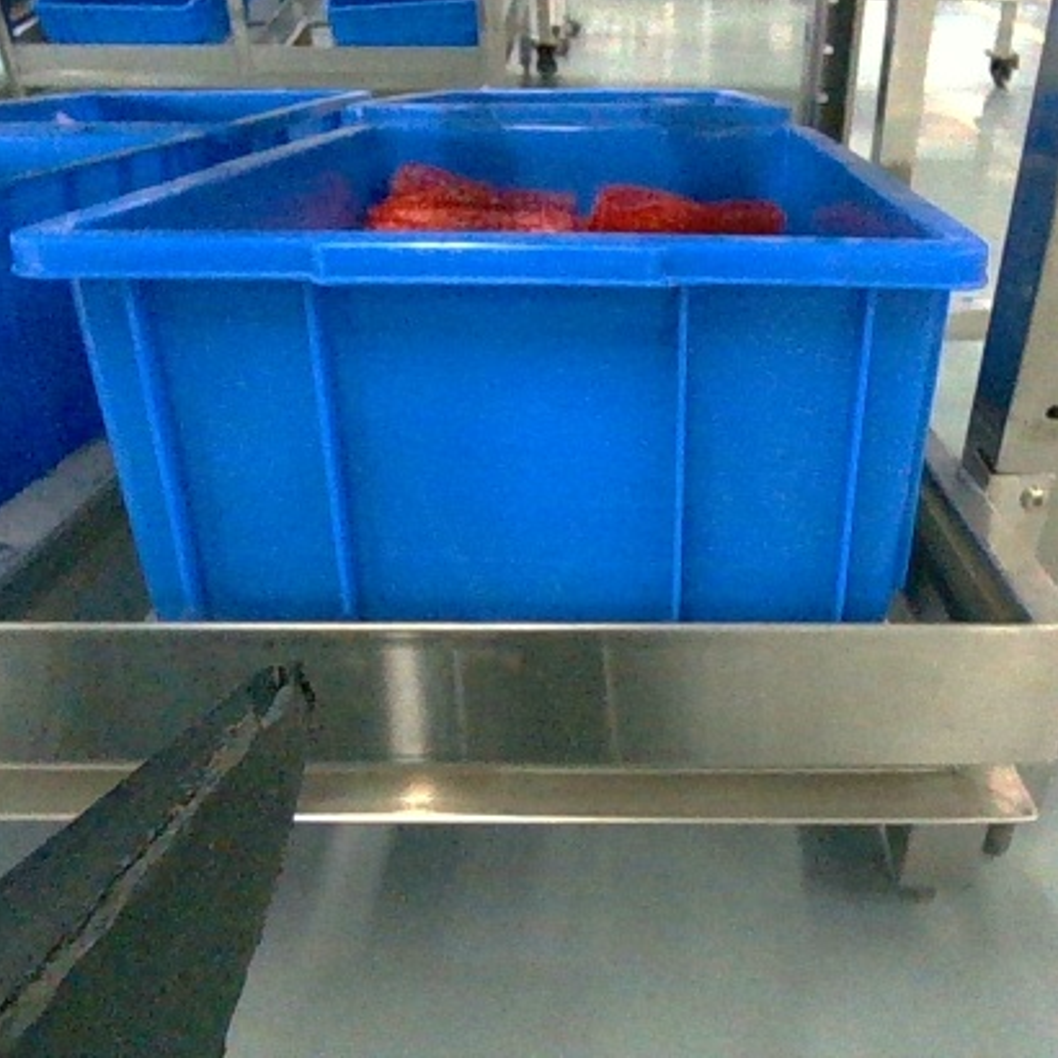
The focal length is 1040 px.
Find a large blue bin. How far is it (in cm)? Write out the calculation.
Position in the image: (365, 424)
Edges: (94, 369), (935, 369)
Span in the image = 935 - 94 = 841 px
Actual span ≈ 31.6 cm
Distance = focal length * actual span / span in the image = 1040 * 31.6 / 841 = 39.1 cm
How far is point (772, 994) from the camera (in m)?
0.66
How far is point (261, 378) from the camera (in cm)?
38.6
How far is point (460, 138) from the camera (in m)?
0.81
